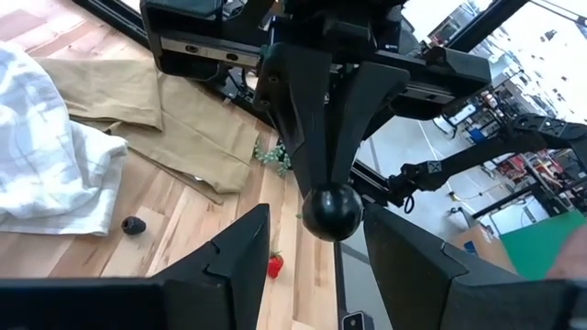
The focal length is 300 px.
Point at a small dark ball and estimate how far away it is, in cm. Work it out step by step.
Location: (333, 204)
Endpoints: (332, 183), (332, 240)
Size in pixels = 240 − 183 = 57 px
True size ≈ 2.4 cm
Distance from the camera = focal length × true size / size in pixels = 300 × 2.4 / 57 = 12.6 cm
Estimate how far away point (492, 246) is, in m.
3.229
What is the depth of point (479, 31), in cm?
55.5
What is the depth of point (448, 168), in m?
0.807
